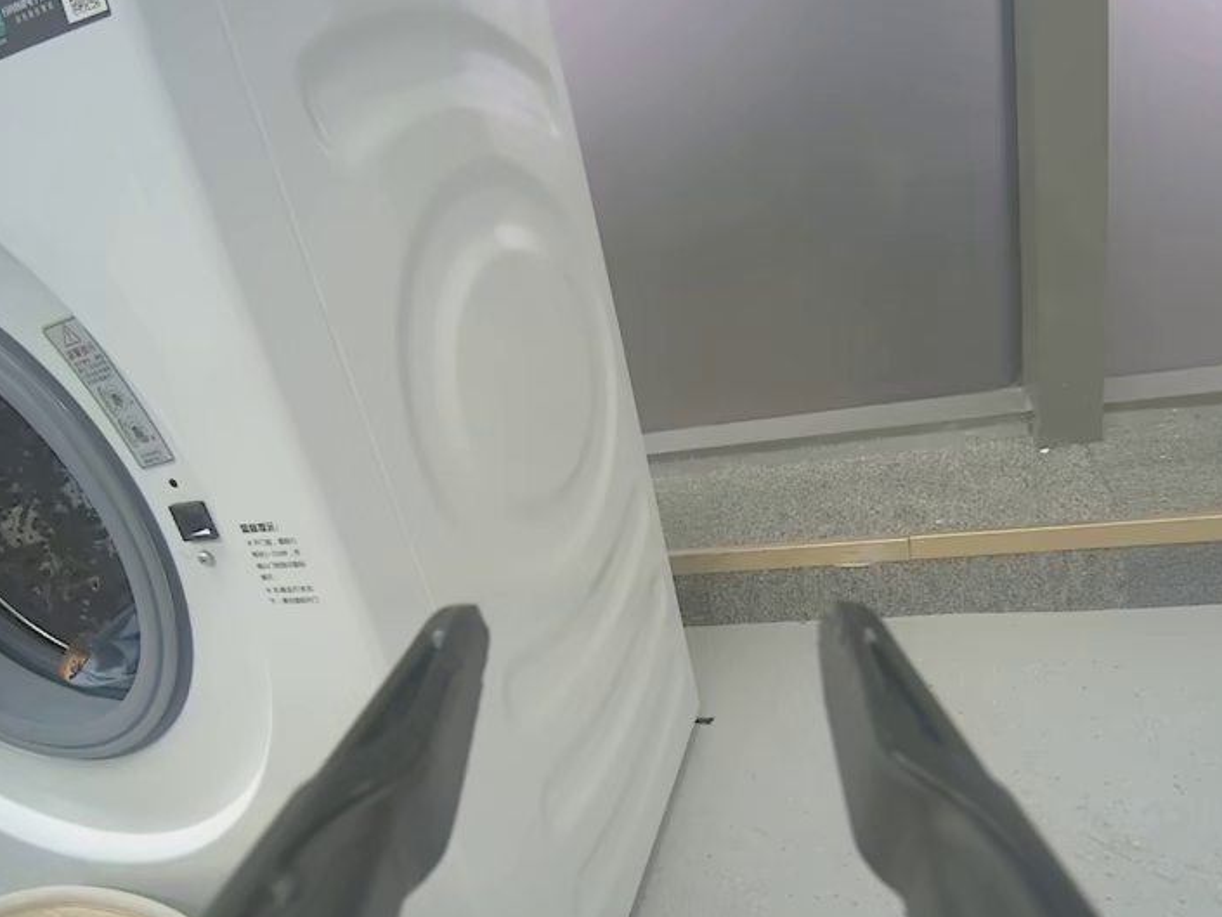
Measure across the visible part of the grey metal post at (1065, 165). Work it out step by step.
Actual size ≈ 10.9 cm
Edges: (1016, 167), (1108, 165)
Size in pixels = sqrt((1108 - 1016)^2 + (167 - 165)^2) = 92 px
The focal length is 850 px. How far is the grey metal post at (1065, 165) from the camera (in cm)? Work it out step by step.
Depth = focal length * actual size / size in pixels = 850 * 10.9 / 92 = 100.7 cm
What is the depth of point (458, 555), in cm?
51.3
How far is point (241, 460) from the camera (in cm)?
40.2
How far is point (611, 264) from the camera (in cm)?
126.2
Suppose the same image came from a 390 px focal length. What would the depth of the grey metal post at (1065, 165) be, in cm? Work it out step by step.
Depth = focal length * actual size / size in pixels = 390 * 10.9 / 92 = 46.2 cm
